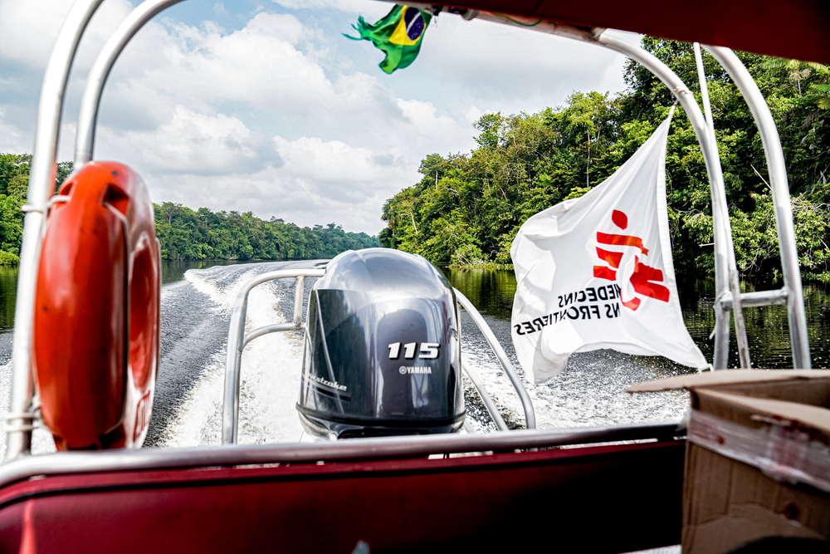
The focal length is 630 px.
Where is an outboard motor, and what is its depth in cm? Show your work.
Position in the image: (382, 350)
Opposite edges: (377, 434), (387, 248)
Apparent size = sqrt((387 - 377)**2 + (434 - 248)**2) = 186 px
True size ~ 52.0 cm
Depth = focal length * true size / apparent size = 630 * 52.0 / 186 = 176.1 cm
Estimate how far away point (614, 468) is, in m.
1.22
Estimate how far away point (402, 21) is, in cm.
156.6
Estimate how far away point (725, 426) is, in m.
0.98
